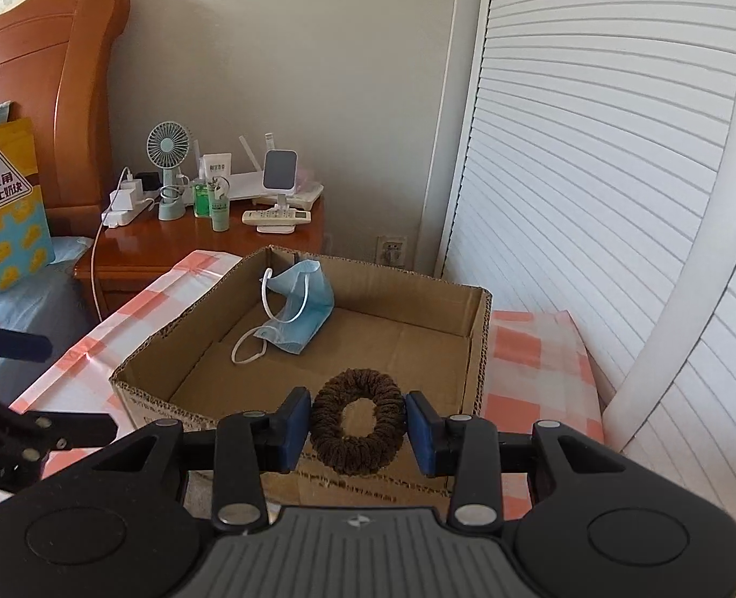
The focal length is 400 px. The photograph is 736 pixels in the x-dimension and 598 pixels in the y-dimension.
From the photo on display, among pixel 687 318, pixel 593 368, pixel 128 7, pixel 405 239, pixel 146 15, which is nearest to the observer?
pixel 687 318

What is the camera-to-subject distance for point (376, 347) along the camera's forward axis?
0.397 meters

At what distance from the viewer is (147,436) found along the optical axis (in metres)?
0.085

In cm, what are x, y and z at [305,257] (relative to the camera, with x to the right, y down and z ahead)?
(-6.7, -4.5, 43.0)

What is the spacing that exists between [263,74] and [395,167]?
1.332 ft

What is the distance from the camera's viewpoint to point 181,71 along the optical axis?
769mm

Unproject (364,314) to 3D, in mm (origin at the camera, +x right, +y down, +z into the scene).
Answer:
(-4, 17, 443)

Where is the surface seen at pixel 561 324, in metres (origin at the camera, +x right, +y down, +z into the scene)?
(0.252, 0.032, 0.480)

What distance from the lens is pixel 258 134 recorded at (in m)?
0.892

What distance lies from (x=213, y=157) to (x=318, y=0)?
46.1cm

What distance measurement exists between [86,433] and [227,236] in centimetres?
62.5

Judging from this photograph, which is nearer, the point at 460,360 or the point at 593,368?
the point at 460,360

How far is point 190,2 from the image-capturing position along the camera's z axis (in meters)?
0.674

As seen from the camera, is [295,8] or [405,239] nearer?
[295,8]

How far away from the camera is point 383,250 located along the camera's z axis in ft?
3.649

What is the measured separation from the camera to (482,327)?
34.9 cm

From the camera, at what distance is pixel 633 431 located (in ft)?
1.031

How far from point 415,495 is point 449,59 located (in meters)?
0.931

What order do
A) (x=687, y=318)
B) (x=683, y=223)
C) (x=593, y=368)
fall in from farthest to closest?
(x=593, y=368) → (x=683, y=223) → (x=687, y=318)

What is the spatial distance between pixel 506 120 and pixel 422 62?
29.3 cm

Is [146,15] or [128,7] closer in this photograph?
[128,7]

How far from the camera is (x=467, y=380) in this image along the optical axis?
13.40 inches

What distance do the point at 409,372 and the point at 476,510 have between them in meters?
0.311
